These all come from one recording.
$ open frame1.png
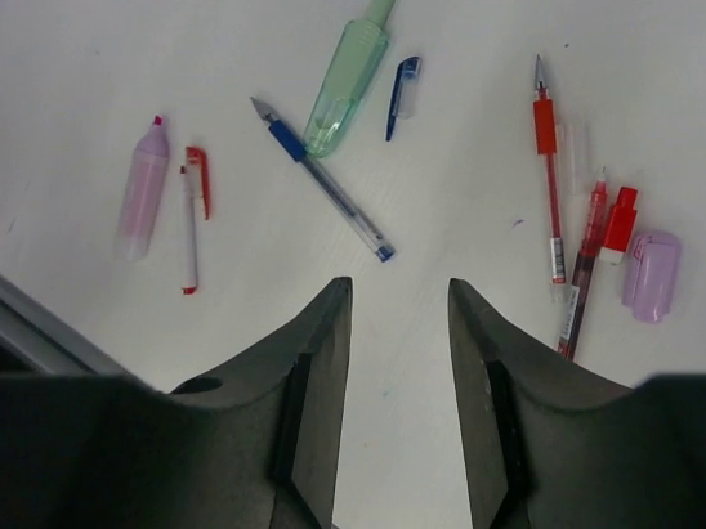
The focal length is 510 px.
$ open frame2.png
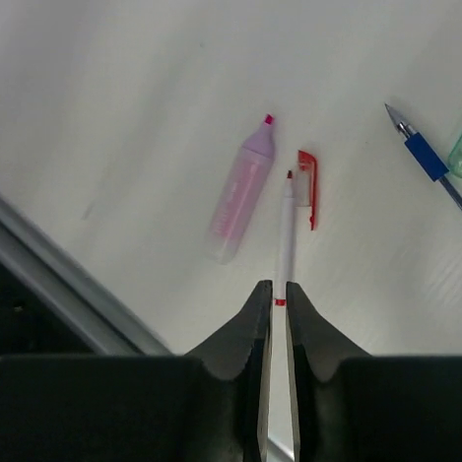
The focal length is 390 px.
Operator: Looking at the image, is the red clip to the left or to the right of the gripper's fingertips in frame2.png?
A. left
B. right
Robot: B.
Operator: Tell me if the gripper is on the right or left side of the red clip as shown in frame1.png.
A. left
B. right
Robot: B.
